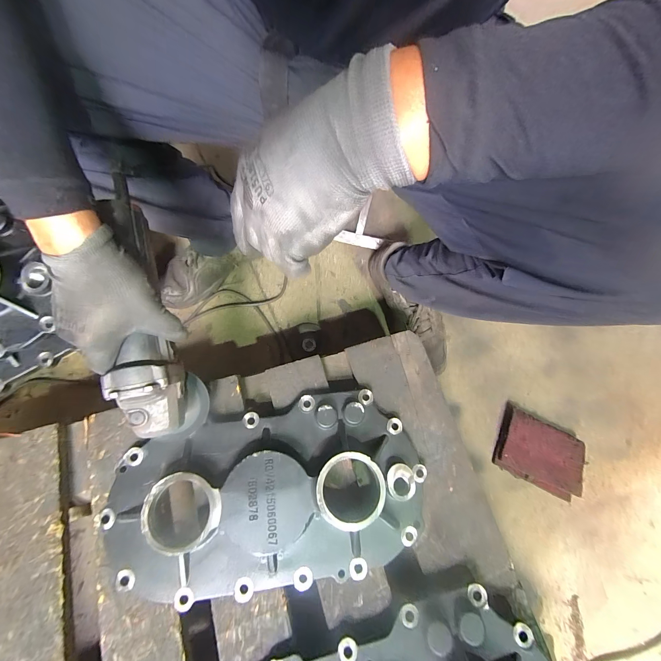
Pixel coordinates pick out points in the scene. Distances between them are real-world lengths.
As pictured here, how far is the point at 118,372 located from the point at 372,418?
1.027 feet

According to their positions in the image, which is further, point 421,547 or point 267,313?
point 267,313

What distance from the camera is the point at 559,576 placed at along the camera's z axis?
1.560ft

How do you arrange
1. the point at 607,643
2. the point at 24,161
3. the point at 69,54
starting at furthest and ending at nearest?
the point at 607,643, the point at 69,54, the point at 24,161

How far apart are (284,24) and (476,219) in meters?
0.246

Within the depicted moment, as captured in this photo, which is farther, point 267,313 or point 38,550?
point 267,313

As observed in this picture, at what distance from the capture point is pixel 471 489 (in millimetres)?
394

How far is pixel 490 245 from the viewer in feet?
0.886

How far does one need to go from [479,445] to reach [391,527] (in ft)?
0.899

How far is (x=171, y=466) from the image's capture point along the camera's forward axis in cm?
37.0

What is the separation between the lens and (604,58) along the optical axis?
12.3 centimetres

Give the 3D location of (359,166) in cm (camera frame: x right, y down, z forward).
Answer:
(1.6, -9.0, 15.6)

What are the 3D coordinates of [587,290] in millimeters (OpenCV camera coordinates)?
(179, -28, 198)

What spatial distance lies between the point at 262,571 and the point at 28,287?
0.507 meters

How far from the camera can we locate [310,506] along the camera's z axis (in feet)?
1.148

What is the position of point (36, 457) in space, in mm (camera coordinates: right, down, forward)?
(-393, 169, 379)

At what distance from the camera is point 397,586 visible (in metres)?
0.354

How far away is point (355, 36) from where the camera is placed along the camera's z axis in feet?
0.791

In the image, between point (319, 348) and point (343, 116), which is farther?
point (319, 348)

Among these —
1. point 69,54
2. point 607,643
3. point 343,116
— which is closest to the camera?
point 343,116

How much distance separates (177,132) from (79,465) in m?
0.460

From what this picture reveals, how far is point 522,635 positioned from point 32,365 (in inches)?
29.35

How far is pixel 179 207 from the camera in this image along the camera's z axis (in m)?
0.462
